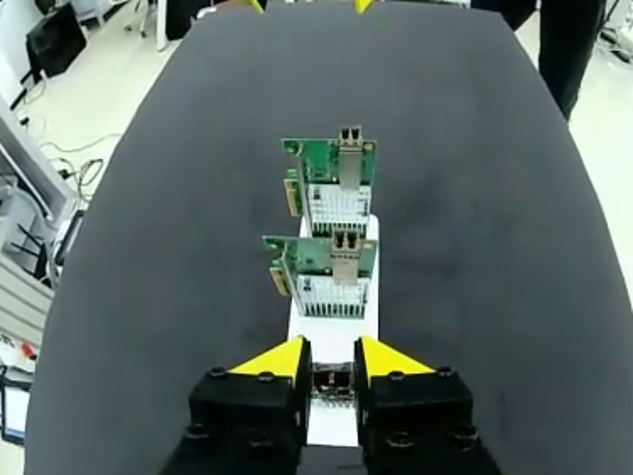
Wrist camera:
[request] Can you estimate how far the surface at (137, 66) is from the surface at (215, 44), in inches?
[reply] Somewhere around 77.4 inches.
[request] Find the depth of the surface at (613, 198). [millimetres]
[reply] I'd estimate 1187 millimetres.
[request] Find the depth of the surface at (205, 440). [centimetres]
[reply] Depth: 7.4 centimetres.
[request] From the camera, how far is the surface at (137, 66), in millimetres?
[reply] It's about 2042 millimetres away.
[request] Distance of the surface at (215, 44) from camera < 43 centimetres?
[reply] No
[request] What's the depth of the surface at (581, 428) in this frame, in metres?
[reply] Depth: 0.228 metres.
